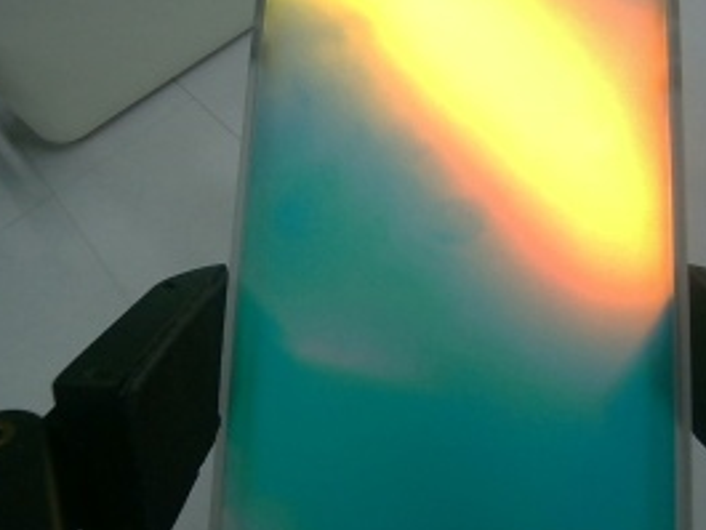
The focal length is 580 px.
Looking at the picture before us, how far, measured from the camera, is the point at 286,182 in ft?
0.276

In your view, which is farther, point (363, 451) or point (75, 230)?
point (75, 230)

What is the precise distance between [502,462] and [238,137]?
0.276 meters

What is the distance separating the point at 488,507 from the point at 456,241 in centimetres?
3.6

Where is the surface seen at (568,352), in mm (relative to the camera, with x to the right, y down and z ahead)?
(29, 12, 76)

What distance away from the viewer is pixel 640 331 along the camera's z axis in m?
0.074

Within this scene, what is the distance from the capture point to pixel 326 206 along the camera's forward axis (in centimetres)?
8.3

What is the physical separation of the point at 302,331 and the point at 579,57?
55mm

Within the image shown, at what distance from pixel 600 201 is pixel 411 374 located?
35 mm

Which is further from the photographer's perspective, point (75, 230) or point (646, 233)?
point (75, 230)

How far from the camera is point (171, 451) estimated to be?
0.229 feet

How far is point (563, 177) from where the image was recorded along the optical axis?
0.078 metres

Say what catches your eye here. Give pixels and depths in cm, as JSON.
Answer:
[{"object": "phone", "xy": [459, 286], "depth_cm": 7.9}, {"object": "tray", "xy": [59, 33], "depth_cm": 29.0}]

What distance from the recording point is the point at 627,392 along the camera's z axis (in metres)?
0.074

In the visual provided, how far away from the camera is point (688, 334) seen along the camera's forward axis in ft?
0.246

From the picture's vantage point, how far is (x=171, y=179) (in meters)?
0.308

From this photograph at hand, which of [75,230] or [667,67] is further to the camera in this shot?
[75,230]

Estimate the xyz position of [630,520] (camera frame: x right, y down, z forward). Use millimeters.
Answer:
(36, 34, 73)
